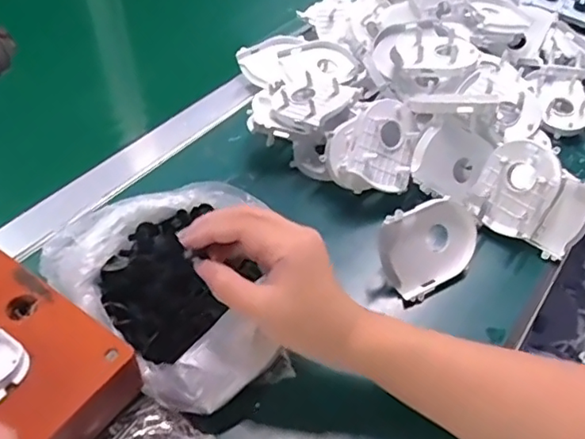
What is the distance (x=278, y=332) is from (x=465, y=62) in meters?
0.340

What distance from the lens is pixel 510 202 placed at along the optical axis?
0.479 meters

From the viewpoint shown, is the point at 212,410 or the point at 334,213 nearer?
the point at 212,410

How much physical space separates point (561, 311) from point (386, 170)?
359 mm

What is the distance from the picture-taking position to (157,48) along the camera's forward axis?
1102 millimetres

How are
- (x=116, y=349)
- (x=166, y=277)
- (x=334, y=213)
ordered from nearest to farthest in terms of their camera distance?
(x=116, y=349), (x=166, y=277), (x=334, y=213)

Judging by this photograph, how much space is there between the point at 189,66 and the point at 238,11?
15.6cm

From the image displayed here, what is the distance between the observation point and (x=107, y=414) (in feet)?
1.172

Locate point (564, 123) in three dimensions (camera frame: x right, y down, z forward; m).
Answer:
(0.283, -0.100, 0.561)

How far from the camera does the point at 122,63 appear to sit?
108.3 cm

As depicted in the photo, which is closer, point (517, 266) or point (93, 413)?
point (93, 413)

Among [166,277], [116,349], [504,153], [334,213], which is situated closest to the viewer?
[116,349]

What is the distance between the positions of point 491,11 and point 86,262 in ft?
1.715

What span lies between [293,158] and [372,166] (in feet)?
0.281

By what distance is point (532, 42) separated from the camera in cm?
63.3

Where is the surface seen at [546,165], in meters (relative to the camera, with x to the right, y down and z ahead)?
(0.213, -0.046, 0.457)

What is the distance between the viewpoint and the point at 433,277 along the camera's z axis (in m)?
0.459

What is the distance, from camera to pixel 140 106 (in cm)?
117.9

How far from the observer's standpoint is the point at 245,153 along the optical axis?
533 mm

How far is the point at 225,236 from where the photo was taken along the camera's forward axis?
1.151 feet

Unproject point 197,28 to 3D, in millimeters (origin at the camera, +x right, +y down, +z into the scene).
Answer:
(-185, -378, 1101)

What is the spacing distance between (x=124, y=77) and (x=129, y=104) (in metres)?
0.068
